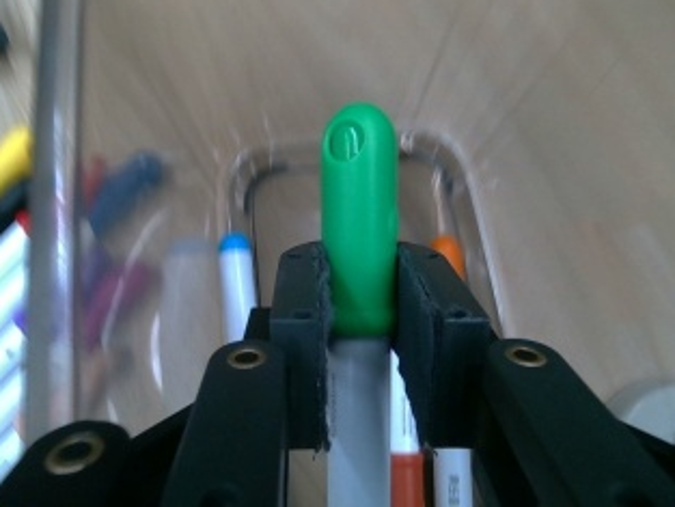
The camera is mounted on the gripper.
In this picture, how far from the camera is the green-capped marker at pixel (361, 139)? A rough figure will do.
That's 0.10 metres.
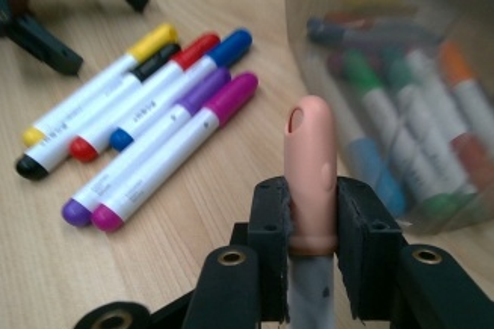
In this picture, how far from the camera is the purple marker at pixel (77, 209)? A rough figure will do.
That's 0.16 metres.
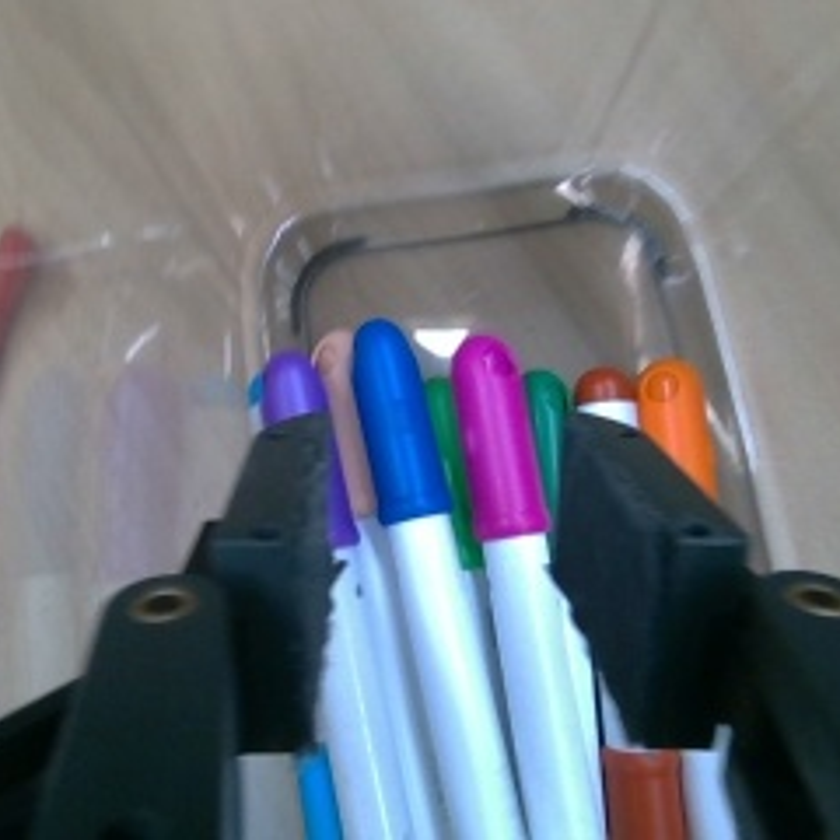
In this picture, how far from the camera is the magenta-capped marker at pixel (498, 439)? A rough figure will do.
That's 0.17 metres.
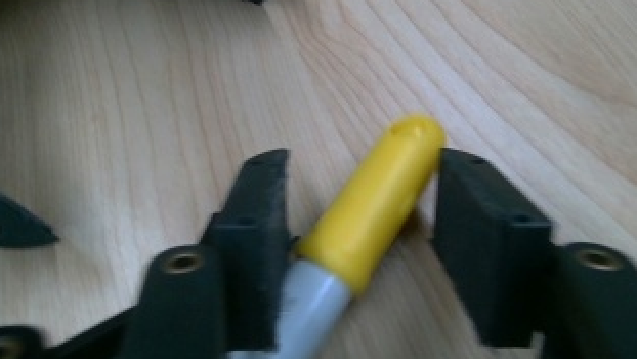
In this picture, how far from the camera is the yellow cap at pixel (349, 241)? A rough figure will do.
That's 0.08 metres.
